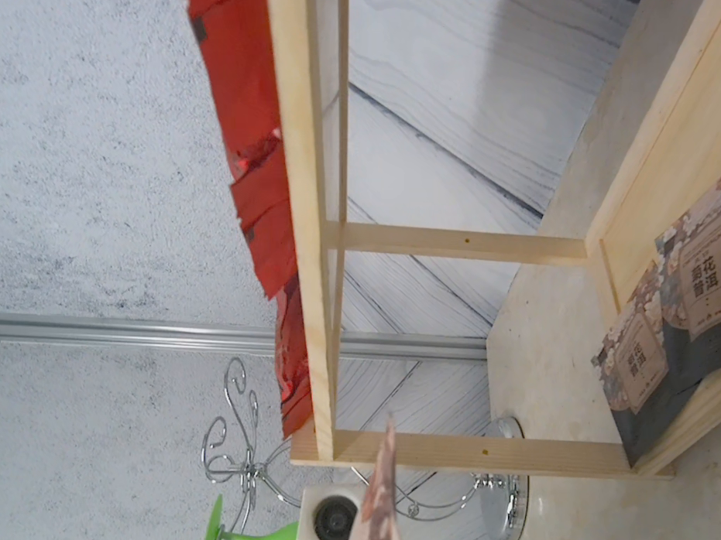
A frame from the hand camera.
how about the surface at (269,160), is it farther than 3.4 inches from the camera
Yes
Quick one: depth of the surface at (517,448)?
11.6 inches
Please report the distance between the lens and the surface at (114,408).
31.3 inches
How far does the surface at (690,367) lie from the point of view of this shot?
9.8 inches
How far from the camera would you say the surface at (156,347) is?
33.5 inches
What distance is the surface at (413,298) from the camera at?
30.8 inches
Not the pixel distance, the real one: how far is the surface at (114,408) from the surface at (690,367)?
30.8 inches
Where along the depth axis is the surface at (283,64), counting from the camera?
5.1 inches
